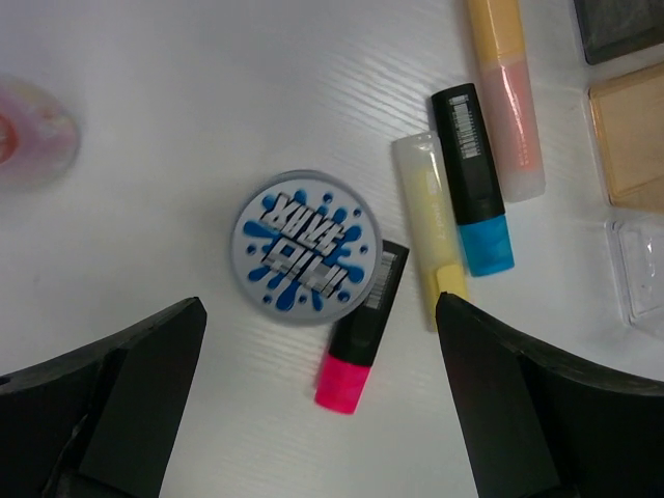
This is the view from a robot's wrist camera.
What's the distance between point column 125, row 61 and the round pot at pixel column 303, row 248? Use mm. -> 141 mm.
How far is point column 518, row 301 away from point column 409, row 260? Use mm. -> 75 mm.
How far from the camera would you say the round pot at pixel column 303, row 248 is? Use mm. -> 164 mm.
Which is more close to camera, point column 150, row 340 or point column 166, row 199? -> Point column 150, row 340.
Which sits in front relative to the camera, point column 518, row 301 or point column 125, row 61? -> Point column 125, row 61.
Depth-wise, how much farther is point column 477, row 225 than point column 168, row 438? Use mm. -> 109 mm.
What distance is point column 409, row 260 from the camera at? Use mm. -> 240 mm.
